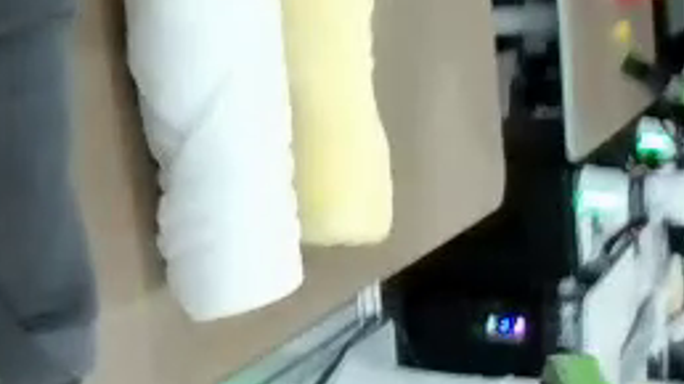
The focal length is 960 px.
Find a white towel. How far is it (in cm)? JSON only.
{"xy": [202, 14], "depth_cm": 49.6}
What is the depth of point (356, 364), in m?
1.040
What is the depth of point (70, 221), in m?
0.388
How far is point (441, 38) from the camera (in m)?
0.945
